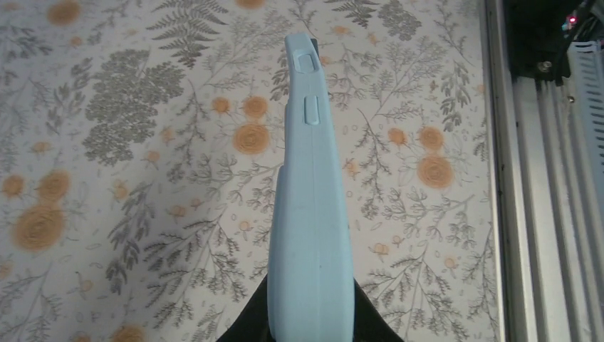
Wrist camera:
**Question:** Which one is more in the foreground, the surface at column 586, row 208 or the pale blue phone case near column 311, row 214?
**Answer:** the pale blue phone case near column 311, row 214

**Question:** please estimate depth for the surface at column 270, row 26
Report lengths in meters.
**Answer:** approximately 0.400 meters

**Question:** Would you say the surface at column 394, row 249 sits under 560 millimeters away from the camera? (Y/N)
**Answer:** Y

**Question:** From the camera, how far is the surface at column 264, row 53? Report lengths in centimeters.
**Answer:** approximately 38.3 centimeters

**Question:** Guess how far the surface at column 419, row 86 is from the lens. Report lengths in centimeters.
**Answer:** approximately 37.6 centimeters

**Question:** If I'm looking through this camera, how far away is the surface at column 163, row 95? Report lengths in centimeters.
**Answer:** approximately 35.3 centimeters

